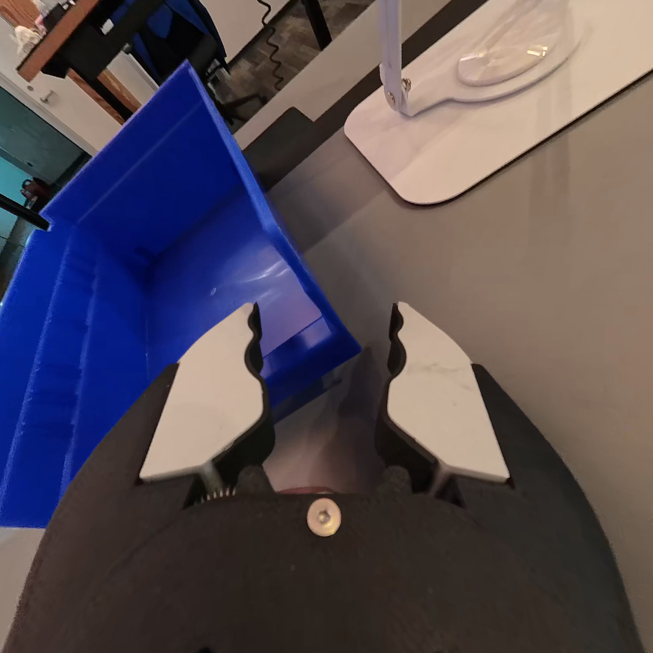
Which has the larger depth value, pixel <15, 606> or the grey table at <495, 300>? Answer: That would be pixel <15, 606>.
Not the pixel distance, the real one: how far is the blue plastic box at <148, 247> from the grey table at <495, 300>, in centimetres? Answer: Best guess: 37.4 cm.
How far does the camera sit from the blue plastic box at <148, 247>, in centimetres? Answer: It's 33.8 cm away.
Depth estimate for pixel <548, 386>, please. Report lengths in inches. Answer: 4.7 in, roughly.
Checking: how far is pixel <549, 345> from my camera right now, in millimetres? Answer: Pixel <549, 345> sits about 125 mm away.
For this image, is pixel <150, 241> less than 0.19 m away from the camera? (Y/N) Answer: N
